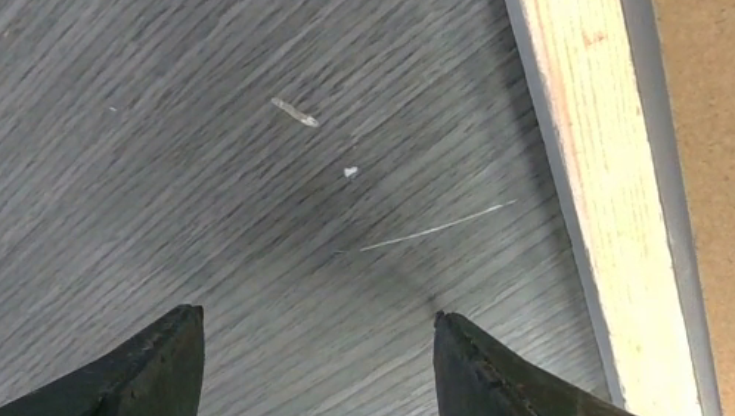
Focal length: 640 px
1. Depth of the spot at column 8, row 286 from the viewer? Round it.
16 cm
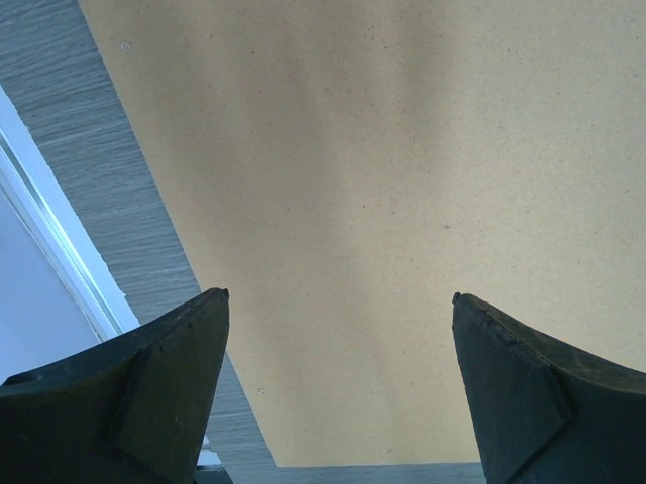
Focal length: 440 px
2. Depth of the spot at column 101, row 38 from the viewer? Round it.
21 cm
